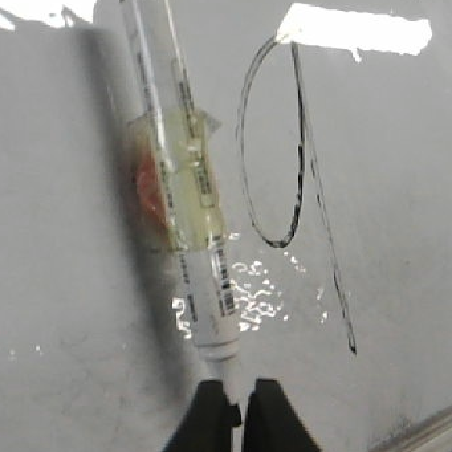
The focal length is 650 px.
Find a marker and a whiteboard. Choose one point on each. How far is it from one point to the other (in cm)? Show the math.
Marker: pixel (175, 127), depth ≈ 18.8 cm
Whiteboard: pixel (9, 370), depth ≈ 17.1 cm
Offset in the image plane ≈ 7.8 cm
Depth offset = 18.8 - 17.1 = 1.7 cm
Distance = √(offset in the image plane² + depth offset²) = √(7.8² + 1.7²) = 8.0 cm
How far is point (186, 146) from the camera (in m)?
0.188
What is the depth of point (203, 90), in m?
0.231
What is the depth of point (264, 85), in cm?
25.3
